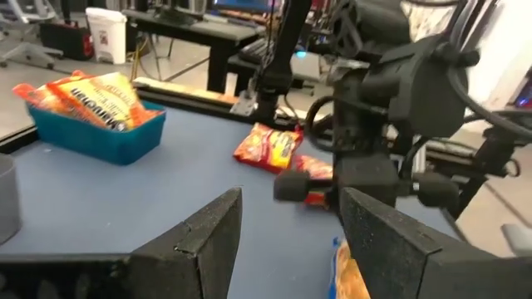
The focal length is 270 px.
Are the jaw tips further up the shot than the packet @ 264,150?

No.

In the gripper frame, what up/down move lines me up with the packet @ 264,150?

4.5in down.

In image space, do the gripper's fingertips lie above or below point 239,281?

Above.

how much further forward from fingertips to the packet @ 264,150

Approx. 14.9in.

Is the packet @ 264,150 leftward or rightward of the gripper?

left

